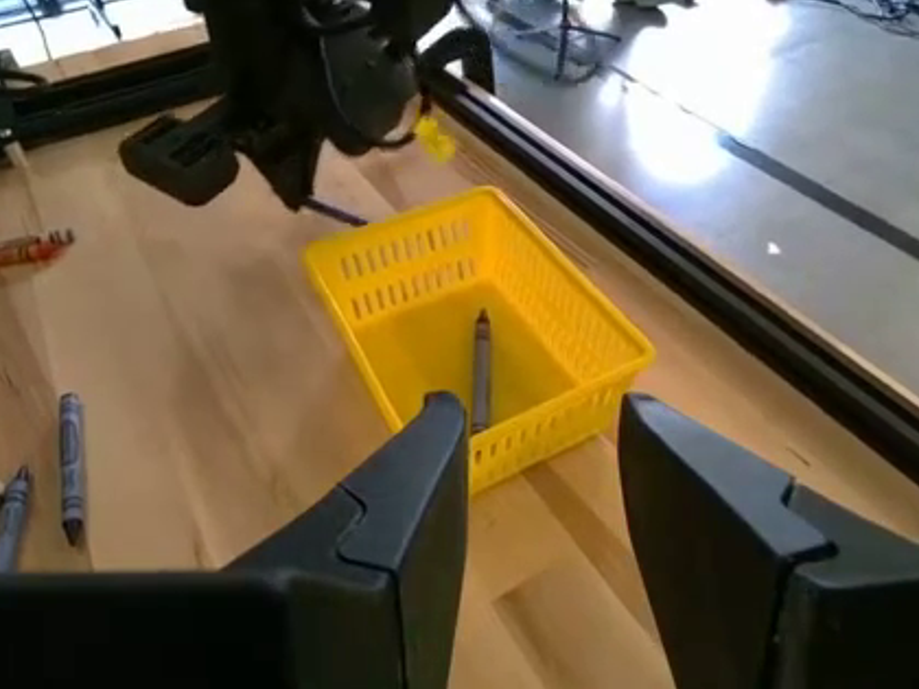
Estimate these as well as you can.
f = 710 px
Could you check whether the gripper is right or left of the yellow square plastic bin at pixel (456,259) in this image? Right.
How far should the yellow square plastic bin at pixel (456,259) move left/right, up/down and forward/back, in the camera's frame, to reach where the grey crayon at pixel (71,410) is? Left by 194 mm, down by 79 mm, back by 46 mm.
